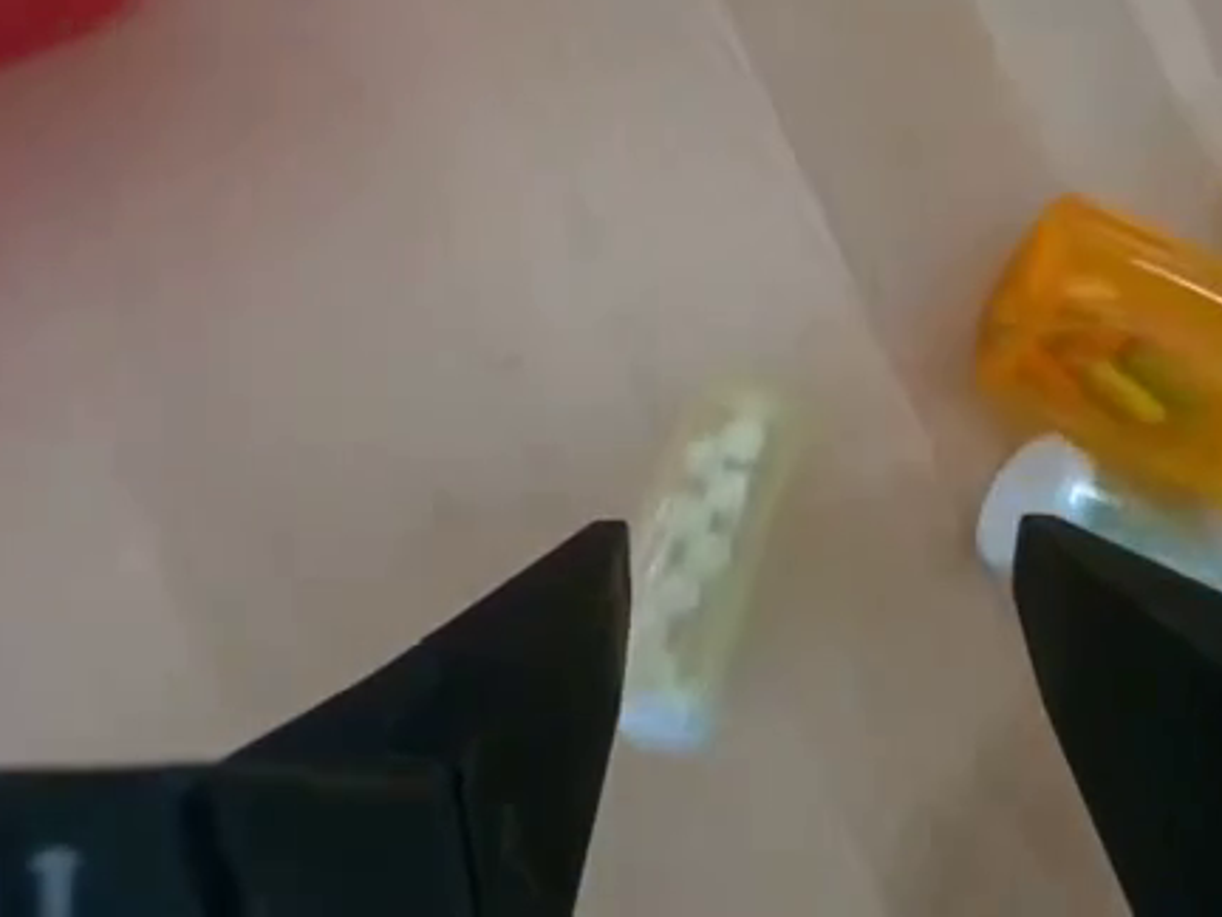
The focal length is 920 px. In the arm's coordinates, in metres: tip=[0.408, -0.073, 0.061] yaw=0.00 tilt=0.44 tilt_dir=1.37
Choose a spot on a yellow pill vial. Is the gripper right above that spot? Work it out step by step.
Yellow pill vial: at (688, 556)
Where the gripper would land: (772, 528)
Gap right in the picture ≈ -0.016 m
Gap up in the picture ≈ -0.005 m
Picture right, in the arm's axes = (cos(yaw), sin(yaw)) = (cos(0.00), sin(0.00)) = (1.000, 0.000)
Picture up, in the arm's axes = (-sin(yaw), cos(yaw)) = (0.000, 1.000)
Move = gap right × picture right + gap up × picture up = -0.016 × (1.000, 0.000) + (-0.005) × (0.000, 1.000) = (-0.016, -0.005) m
New position = tip + move = (0.408, -0.073) + (-0.016, -0.005) = (0.392, -0.078) m
Distance to move = √((-0.016)² + (-0.005)²) = 0.017 m
Lined up (within 0.02 m)? 0.017 < 0.02, so yes
